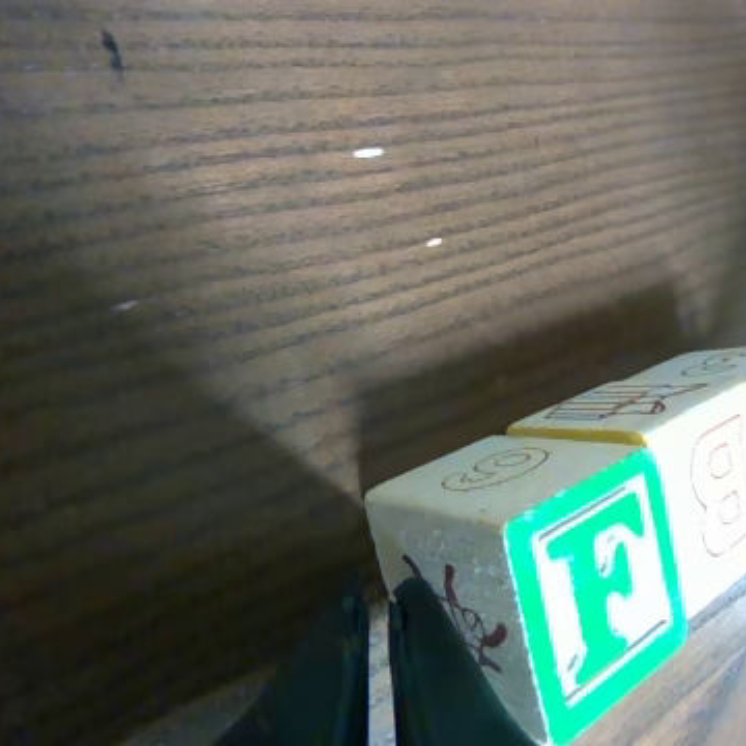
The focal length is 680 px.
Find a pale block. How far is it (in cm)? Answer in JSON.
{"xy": [695, 421], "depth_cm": 10.0}
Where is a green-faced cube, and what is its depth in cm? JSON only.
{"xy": [521, 521], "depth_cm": 8.0}
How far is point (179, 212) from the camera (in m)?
0.088
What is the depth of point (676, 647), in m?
0.094
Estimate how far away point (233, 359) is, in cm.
9.2
